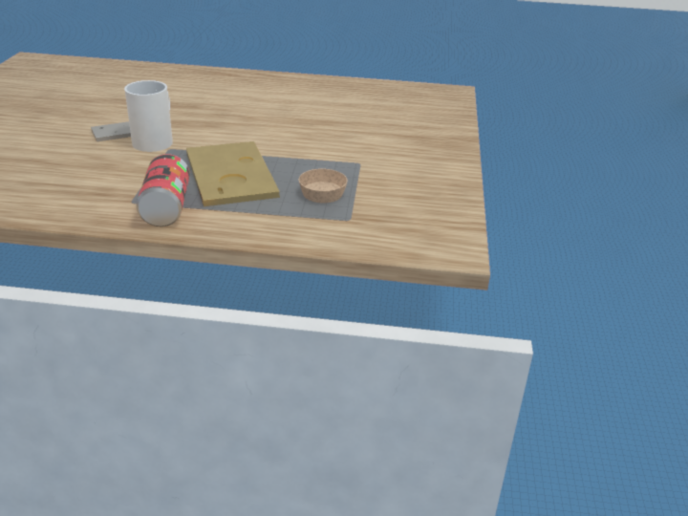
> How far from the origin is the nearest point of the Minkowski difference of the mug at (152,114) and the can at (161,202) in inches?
5.8
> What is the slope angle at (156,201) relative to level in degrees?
90
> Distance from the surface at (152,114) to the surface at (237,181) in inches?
8.3
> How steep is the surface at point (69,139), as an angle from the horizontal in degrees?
0
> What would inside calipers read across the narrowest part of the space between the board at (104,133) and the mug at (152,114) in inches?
0.4
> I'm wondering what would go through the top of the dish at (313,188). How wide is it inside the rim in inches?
3.0
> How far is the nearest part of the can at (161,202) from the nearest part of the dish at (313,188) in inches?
6.9
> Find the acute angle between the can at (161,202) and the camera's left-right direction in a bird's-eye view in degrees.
86
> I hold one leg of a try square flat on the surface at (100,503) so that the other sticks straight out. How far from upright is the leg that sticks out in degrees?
90
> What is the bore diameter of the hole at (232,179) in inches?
1.8
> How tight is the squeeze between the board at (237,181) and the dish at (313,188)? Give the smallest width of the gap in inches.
1.4
